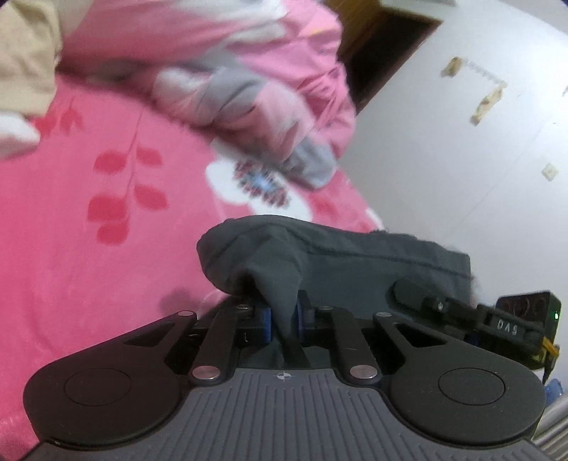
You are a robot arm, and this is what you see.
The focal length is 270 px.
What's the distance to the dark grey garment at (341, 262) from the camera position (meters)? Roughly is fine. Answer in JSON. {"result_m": 0.18}
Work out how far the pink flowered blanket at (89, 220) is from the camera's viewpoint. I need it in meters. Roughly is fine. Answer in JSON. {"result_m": 0.20}
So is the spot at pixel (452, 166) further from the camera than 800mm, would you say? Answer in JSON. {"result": true}
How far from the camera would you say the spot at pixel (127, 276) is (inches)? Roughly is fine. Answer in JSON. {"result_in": 8}
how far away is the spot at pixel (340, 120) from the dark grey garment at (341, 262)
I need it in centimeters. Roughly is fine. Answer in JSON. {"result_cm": 95}
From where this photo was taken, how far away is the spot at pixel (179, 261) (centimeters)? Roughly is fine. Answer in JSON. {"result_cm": 25}
